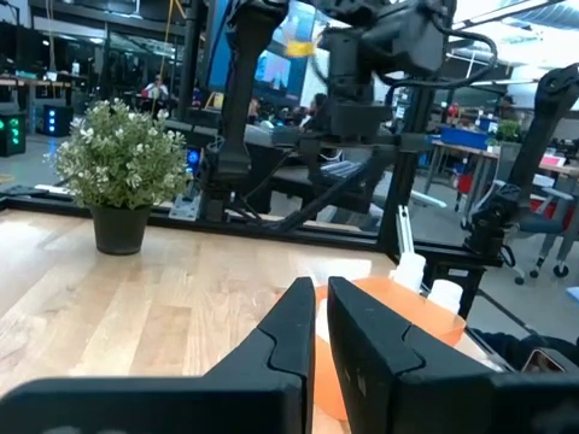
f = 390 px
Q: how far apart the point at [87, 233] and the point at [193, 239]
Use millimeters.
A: About 166 millimeters
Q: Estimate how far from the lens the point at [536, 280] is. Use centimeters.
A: About 309.6 centimeters
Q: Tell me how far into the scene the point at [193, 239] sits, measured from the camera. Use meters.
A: About 0.669 meters
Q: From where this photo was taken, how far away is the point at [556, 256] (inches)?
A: About 128.0 inches
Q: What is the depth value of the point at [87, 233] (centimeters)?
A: About 60.2 centimeters
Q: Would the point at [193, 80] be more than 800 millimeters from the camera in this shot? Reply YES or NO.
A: YES
